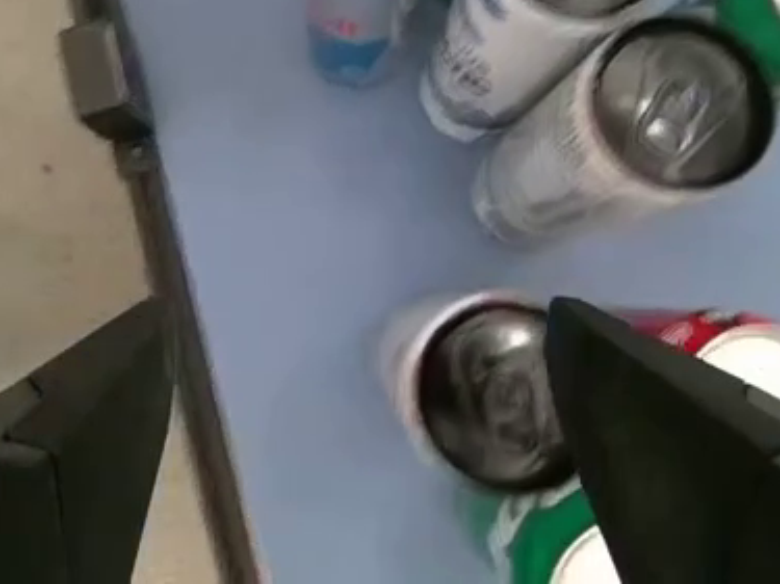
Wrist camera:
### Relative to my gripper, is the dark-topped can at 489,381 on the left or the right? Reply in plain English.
Aligning the TCP with the dark-topped can at 489,381 requires a shift to the right.

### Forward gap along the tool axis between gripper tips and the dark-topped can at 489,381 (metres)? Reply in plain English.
Along where the gripper points, the separation between its tips and the dark-topped can at 489,381 is 0.057 metres.

